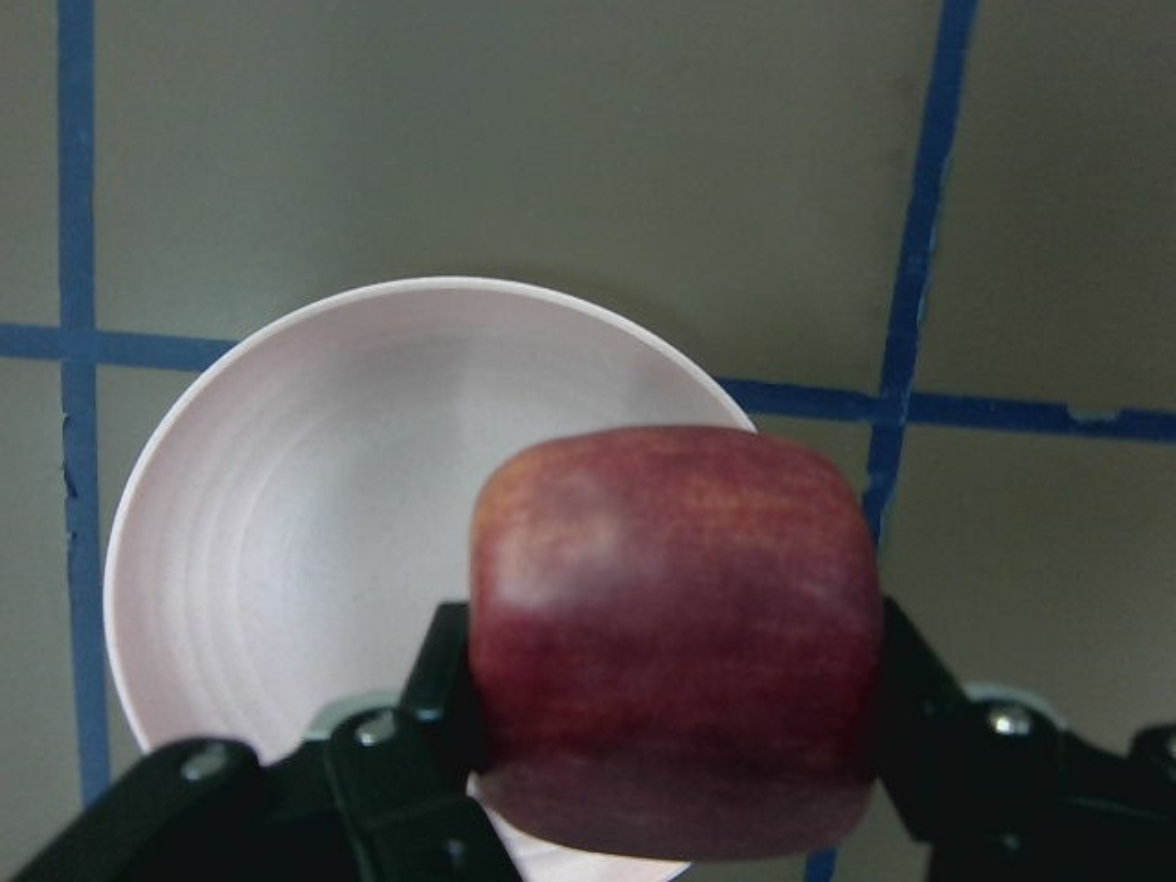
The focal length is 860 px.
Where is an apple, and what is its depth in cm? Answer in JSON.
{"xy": [675, 598], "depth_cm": 13.5}
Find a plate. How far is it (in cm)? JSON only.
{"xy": [291, 531], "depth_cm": 25.5}
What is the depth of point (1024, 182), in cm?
24.7
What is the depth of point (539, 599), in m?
0.135
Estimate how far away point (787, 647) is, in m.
0.135
